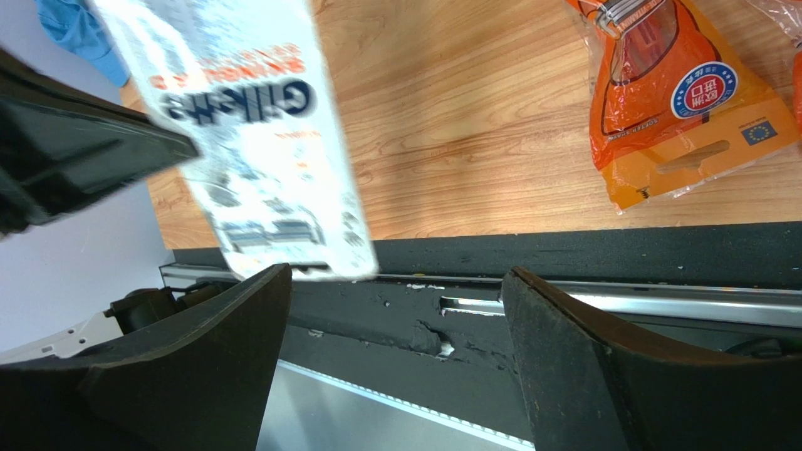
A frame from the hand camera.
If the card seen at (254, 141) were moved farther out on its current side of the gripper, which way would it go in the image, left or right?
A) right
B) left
B
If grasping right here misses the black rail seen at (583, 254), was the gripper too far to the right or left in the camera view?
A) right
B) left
B
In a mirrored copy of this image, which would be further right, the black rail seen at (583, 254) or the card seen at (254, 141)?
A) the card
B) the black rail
A
